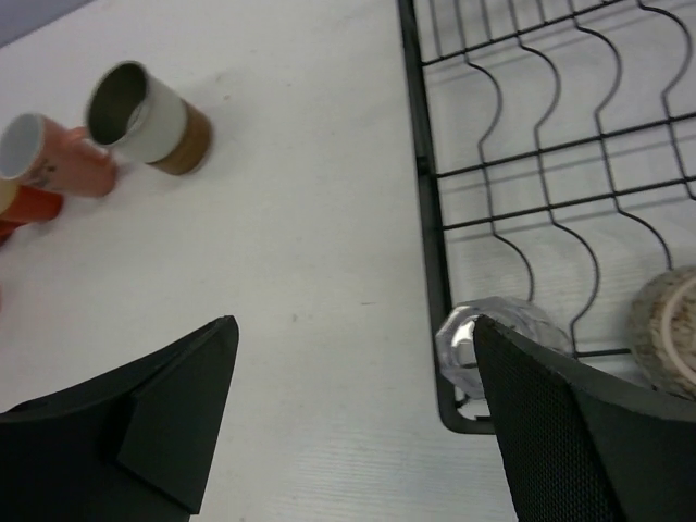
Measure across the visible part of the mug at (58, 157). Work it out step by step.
Real size ≈ 6.2 cm
Opposite edges: (50, 191), (65, 128)
Size in pixels = √((65 - 50)² + (191 - 128)²) = 65 px
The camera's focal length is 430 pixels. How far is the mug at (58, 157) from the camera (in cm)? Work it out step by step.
Depth = focal length · real size / size in pixels = 430 · 6.2 / 65 = 41.0 cm
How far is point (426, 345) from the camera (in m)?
0.296
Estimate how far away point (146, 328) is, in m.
0.401
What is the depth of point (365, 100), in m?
0.352
